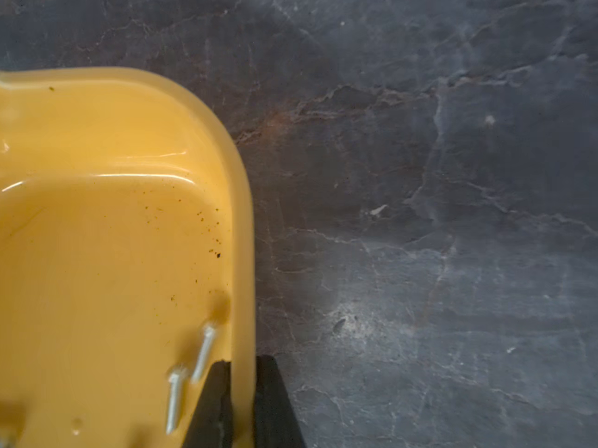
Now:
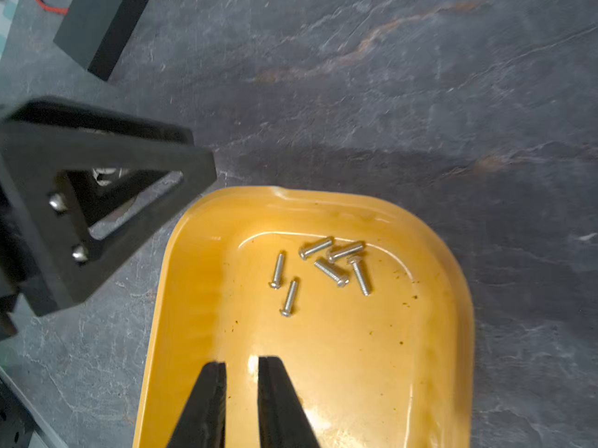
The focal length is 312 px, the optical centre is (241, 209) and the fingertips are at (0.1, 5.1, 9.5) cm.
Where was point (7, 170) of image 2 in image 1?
out of view
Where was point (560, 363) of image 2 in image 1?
[353, 343]
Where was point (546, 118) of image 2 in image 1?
[337, 50]
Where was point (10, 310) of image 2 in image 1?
out of view
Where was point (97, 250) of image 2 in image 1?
out of view
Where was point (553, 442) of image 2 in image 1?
[348, 411]
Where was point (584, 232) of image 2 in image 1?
[375, 205]
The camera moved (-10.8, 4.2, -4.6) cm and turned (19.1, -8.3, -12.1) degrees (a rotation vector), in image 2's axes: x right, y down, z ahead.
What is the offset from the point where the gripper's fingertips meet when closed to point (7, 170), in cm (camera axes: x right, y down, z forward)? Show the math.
In image 1: out of view, so can't triangulate
Depth by eye ≈ 9.9 cm
Right of the camera = (x - centre x) × depth / focal length = (7 - 241) × 9.9 / 312 = -7.4 cm
Down from the camera = (y - centre y) × depth / focal length = (170 - 209) × 9.9 / 312 = -1.2 cm
From the fingertips = (right, down, depth) - fingertips = (-7.4, -1.2, 9.9) - (0.1, 5.1, 9.5) = (-7.5, -6.3, 0.4) cm
Between the fingers? no
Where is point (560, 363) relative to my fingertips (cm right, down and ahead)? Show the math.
In image 1: (353, 343)
Lens distortion: small
With the camera's turn undone = (353, 343) rotated by (-19.1, 8.3, 12.1) degrees = (391, 547)
Shift in y = 547 - 363 = 184 px
Pixels from centre = 547 - 209 = 338 px
Depth = (focal length × move down - pixels from centre × move ahead) / shift = (312 × 4.2 - 338 × (-4.6)) / 184 = (1310.4 - (-1554.8)) / 184 = 2865.2 / 184 = 15.6 cm
Right of the camera ≈ 16.0 cm
Down from the camera ≈ 7.2 cm
From the fingertips = (right, down, depth) - fingertips = (16.0, 7.2, 15.6) - (0.1, 5.1, 9.5) = (15.9, 2.1, 6.1) cm
Between the fingers? no
